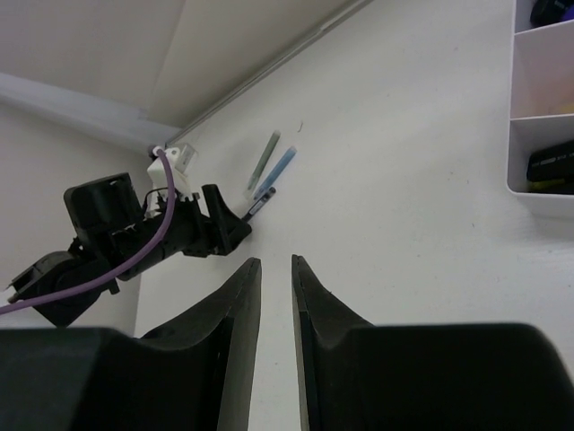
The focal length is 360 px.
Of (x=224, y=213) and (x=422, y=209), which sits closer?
(x=422, y=209)

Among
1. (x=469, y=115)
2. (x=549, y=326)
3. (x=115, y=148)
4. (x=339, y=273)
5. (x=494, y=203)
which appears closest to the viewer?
(x=549, y=326)

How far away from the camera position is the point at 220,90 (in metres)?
0.770

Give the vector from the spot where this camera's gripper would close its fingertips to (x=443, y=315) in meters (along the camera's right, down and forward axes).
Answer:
(0.151, 0.072, 0.182)

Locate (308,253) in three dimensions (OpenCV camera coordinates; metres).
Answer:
(0.026, 0.047, 0.471)

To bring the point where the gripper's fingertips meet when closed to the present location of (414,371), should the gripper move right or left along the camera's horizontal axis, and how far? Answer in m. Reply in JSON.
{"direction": "right", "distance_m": 0.016}

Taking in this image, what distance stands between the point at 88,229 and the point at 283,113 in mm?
342

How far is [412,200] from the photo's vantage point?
381 millimetres

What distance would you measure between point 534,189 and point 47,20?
0.742 meters

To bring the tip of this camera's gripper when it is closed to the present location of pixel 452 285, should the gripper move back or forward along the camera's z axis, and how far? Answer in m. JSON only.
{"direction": "forward", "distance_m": 0.184}

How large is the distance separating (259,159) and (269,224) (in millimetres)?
118

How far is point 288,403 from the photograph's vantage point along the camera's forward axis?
1.437 ft

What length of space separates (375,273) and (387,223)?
5.7 cm

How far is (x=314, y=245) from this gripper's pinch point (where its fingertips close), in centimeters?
31.9

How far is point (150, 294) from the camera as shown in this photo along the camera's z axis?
0.770 metres

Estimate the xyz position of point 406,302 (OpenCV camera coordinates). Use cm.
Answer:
(12.0, 8.6, 36.1)

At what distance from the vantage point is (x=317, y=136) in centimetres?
50.7

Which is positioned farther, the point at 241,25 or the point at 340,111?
the point at 241,25

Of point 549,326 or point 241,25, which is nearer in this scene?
point 549,326

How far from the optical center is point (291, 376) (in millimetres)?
443

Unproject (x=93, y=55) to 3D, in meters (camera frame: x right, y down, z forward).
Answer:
(-0.374, -0.312, 0.672)

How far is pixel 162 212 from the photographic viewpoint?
0.447 m

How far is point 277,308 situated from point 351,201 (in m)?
0.178

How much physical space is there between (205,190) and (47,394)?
456 millimetres

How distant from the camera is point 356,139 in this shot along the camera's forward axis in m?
0.455

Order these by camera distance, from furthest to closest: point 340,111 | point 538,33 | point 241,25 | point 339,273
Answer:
1. point 241,25
2. point 340,111
3. point 339,273
4. point 538,33

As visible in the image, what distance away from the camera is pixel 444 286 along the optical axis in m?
0.337
